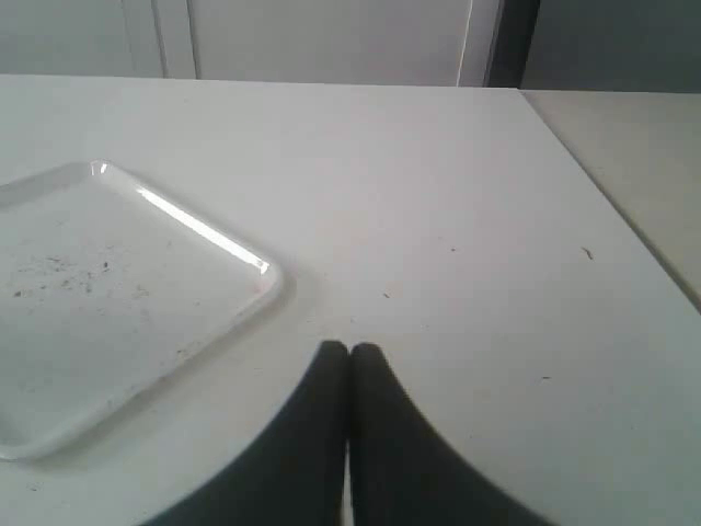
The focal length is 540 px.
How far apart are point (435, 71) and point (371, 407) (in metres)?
1.12

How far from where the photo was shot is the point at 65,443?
10.65 inches

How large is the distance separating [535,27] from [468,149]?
62.9 cm

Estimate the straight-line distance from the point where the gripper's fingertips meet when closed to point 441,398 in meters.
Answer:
0.20

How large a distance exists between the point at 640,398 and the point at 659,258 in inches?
6.17

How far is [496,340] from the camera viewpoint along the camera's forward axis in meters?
0.34

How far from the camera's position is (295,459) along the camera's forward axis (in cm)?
7.2

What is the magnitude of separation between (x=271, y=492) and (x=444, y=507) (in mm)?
20

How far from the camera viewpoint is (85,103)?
2.017 feet

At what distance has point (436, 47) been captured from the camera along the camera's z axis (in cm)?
110.0

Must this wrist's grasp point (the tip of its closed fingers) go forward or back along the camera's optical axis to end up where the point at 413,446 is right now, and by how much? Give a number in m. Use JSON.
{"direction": "back", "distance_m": 0.043}

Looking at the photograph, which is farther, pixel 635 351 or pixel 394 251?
pixel 394 251

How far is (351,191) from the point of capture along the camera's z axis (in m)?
0.48

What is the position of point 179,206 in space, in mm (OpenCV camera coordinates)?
(-137, -27, 437)

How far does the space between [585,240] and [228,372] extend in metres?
0.30

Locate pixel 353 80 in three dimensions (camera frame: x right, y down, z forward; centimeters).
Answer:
(0.9, -33.5, 113.6)

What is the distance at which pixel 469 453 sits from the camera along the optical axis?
277 mm

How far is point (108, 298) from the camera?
1.172 feet

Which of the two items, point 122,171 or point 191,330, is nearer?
point 191,330

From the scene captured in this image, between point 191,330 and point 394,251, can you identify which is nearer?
point 191,330

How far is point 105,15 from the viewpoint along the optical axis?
1054 millimetres

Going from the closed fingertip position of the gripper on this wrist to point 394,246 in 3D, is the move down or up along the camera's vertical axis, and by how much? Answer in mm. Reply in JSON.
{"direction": "up", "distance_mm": 27}

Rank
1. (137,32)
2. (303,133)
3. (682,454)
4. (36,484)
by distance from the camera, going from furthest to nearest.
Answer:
(137,32) → (303,133) → (682,454) → (36,484)

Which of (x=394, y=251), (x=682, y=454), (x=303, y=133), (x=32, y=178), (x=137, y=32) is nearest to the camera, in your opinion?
(x=682, y=454)

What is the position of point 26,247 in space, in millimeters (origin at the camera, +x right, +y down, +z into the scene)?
(-234, 5, 397)

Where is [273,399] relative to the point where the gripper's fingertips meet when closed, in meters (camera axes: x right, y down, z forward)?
(-0.041, 0.056, 0.178)

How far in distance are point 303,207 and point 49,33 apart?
0.90 meters
